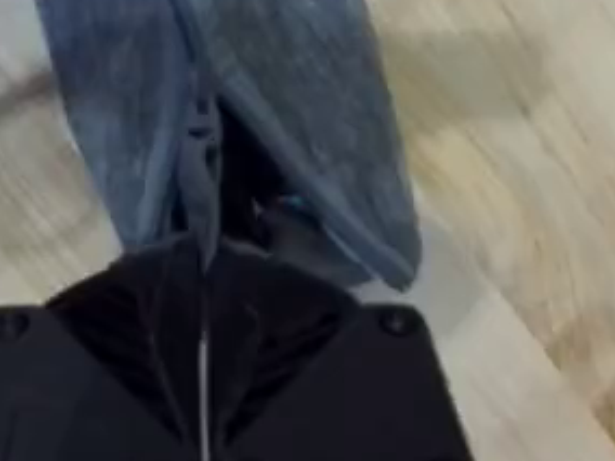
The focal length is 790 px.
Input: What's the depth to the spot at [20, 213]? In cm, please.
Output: 27.8 cm.
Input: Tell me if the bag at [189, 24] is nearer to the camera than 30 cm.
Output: Yes.
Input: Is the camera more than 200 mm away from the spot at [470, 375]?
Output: Yes.
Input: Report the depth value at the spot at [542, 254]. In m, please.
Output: 0.317 m.
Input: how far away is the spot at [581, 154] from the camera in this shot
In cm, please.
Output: 31.1 cm.
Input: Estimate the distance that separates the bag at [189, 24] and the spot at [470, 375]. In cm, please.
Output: 18.4 cm.
